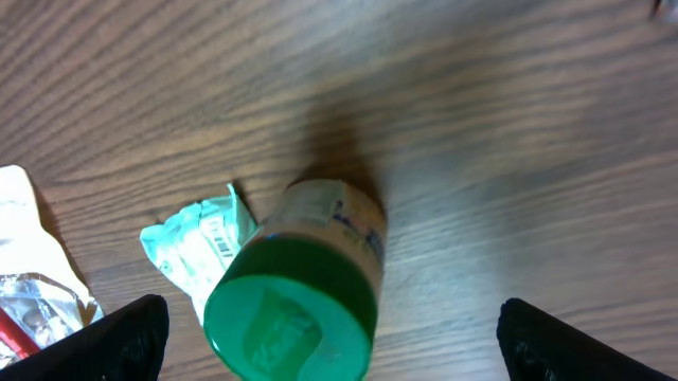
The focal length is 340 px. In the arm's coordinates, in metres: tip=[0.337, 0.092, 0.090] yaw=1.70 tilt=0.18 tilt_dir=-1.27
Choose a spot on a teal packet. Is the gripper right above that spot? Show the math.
Teal packet: at (194, 243)
Spot straight below the gripper: (368, 174)
Offset right in the picture ≈ -0.099 m
Offset up in the picture ≈ -0.045 m
Picture right, in the arm's axes = (cos(yaw), sin(yaw)) = (cos(1.70), sin(1.70)) = (-0.129, 0.992)
Picture up, in the arm's axes = (-sin(yaw), cos(yaw)) = (-0.992, -0.129)
Move = offset right × picture right + offset up × picture up = -0.099 × (-0.129, 0.992) + (-0.045) × (-0.992, -0.129) = (0.057, -0.092) m
Goal = tip + move = (0.337, 0.092) + (0.057, -0.092) = (0.394, 0.000) m
Length of the move = √(0.057² + (-0.092)²) = 0.108 m
Lined up (within 0.02 m)? 0.108 ≥ 0.02, so no
